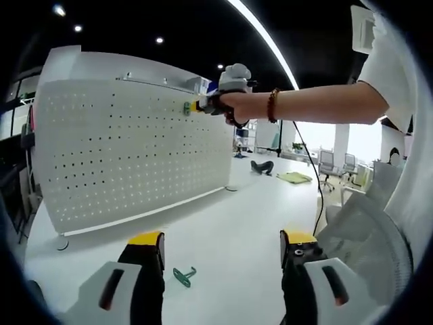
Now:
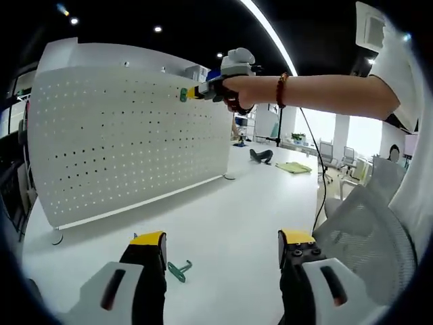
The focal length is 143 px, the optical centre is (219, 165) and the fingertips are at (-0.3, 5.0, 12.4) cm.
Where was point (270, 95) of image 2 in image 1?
[262, 111]
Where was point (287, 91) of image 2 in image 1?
[278, 106]
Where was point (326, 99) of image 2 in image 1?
[316, 110]
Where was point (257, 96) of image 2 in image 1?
[250, 111]
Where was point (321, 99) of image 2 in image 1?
[311, 110]
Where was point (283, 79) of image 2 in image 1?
[274, 95]
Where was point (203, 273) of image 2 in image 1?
[207, 279]
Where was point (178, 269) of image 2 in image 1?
[183, 275]
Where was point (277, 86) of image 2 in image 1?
[268, 102]
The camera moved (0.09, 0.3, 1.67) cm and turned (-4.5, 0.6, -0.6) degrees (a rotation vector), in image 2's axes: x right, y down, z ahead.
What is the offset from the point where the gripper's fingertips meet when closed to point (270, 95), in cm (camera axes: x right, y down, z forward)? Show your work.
Same point in image 1: (262, 111)
Lens distortion: too large to triangulate
Depth by eye ~ 21.8 cm
Right of the camera ~ 8.9 cm
Down from the camera ~ -12.2 cm
From the fingertips = (right, down, depth) - fingertips = (8.9, -12.2, 21.8) - (-0.3, 5.0, 12.4) = (9.2, -17.2, 9.4) cm
Between the fingers? no
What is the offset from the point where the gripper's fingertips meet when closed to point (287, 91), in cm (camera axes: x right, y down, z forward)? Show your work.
Same point in image 1: (278, 106)
Lens distortion: too large to triangulate
Depth by eye ~ 19.5 cm
Right of the camera ~ 11.3 cm
Down from the camera ~ -12.4 cm
From the fingertips = (right, down, depth) - fingertips = (11.3, -12.4, 19.5) - (-0.3, 5.0, 12.4) = (11.6, -17.4, 7.1) cm
Between the fingers? no
